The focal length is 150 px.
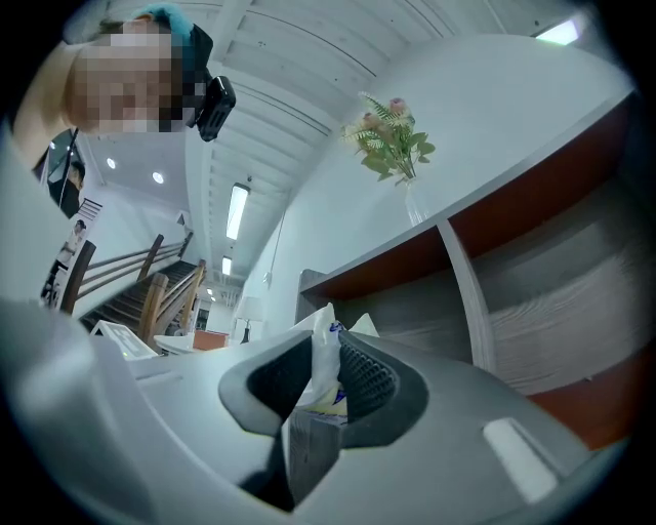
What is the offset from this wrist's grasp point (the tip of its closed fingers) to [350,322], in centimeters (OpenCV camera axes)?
(5.7, 9.8, 25.1)

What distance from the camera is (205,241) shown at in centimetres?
258.9

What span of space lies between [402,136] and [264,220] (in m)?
2.471

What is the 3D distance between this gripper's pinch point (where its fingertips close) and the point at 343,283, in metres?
0.178

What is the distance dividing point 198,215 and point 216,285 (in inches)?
80.05

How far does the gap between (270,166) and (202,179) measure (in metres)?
0.892

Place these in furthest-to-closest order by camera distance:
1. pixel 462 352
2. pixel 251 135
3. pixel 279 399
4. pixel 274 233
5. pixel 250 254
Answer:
pixel 250 254 > pixel 274 233 > pixel 251 135 > pixel 462 352 > pixel 279 399

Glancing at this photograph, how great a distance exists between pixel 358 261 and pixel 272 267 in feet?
4.190

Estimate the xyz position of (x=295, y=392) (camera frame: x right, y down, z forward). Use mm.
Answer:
(-20, 77, 73)

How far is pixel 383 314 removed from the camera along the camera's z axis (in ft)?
0.951

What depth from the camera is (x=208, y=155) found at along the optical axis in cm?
130.6

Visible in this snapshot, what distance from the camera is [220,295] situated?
3.421 meters

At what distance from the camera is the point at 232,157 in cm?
144.7

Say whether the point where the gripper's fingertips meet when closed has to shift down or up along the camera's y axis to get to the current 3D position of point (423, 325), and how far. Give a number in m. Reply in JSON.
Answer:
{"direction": "down", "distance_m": 0.053}

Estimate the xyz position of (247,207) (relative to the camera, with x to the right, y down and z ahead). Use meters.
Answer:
(-1.229, -0.784, 2.120)

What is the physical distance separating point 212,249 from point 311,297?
3783mm

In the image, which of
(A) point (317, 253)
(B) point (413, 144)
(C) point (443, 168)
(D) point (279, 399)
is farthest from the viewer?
(A) point (317, 253)

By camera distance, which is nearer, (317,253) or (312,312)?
(312,312)

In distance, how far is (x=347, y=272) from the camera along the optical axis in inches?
9.30

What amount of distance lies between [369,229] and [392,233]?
8.4 centimetres

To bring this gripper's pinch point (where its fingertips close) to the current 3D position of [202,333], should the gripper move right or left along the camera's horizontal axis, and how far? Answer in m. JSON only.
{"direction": "left", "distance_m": 0.551}

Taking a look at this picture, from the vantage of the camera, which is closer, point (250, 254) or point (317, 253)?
point (317, 253)

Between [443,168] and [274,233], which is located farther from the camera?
[274,233]

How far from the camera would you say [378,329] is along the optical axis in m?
0.286

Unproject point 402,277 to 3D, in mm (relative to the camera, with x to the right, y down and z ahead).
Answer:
(123, 30, 247)

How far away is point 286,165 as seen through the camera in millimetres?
1594

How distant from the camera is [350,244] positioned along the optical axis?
46.9 centimetres
